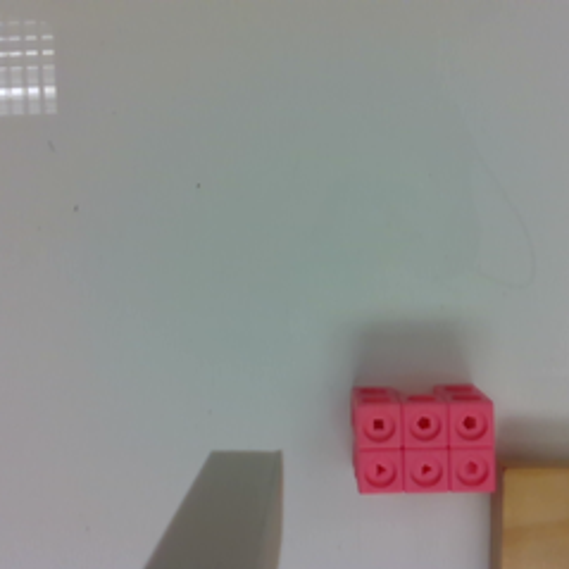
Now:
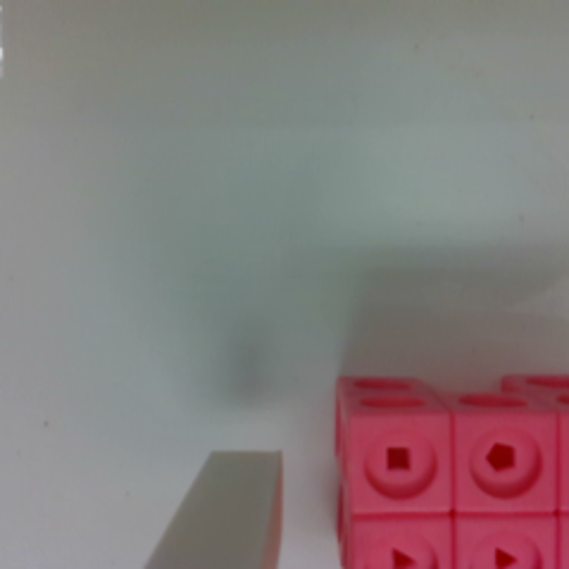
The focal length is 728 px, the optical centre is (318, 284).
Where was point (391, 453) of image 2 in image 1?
[375, 422]
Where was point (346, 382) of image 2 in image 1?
[356, 389]
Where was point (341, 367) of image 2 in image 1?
[353, 382]
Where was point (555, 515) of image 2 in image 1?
[448, 448]
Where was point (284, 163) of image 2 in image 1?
[323, 281]
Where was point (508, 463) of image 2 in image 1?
[427, 425]
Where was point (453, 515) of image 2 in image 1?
[403, 449]
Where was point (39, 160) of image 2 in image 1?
[204, 283]
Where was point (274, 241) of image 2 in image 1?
[319, 320]
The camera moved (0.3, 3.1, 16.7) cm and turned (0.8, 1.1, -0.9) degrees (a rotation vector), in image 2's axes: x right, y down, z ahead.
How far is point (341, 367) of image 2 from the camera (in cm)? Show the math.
In image 1: (353, 382)
Lens distortion: small
Corrected for the turn = (353, 382) rotated by (-0.8, -1.1, 0.9) degrees = (337, 393)
Parallax in y = 393 − 367 = 26 px
Pixels from centre = 393 − 284 = 109 px
Depth = (focal length × move down − pixels from centre × move ahead) ÷ parallax = (728 × 3.1 − 109 × 16.7) ÷ 26 = (2256.8 − 1820.3) ÷ 26 = 436.5 ÷ 26 = 16.8 cm
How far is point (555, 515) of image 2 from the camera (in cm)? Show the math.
In image 1: (448, 448)
Lens distortion: small
Corrected for the turn = (448, 448) rotated by (-0.8, -1.1, 0.9) degrees = (431, 460)
Parallax in x = 431 − 555 = -124 px
Pixels from centre = 431 − 318 = 113 px
Depth = (focal length × move right − pixels from centre × move ahead) ÷ parallax = (728 × 0.3 − 113 × 16.7) ÷ (-124) = (218.4 − 1887.1) ÷ (-124) = -1668.7 ÷ (-124) = 13.5 cm
